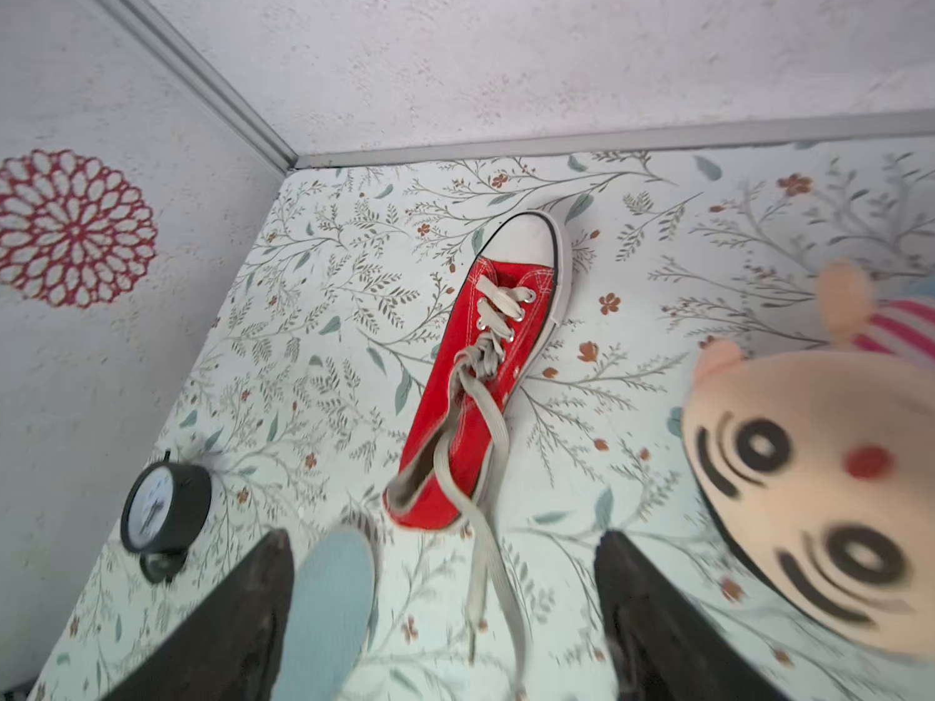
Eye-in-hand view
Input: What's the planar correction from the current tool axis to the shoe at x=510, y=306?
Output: right: 1.8 in; down: 1.7 in
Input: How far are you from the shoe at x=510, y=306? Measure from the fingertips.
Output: 9.0 in
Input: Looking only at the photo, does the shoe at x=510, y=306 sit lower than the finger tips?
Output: no
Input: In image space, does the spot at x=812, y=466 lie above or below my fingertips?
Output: above
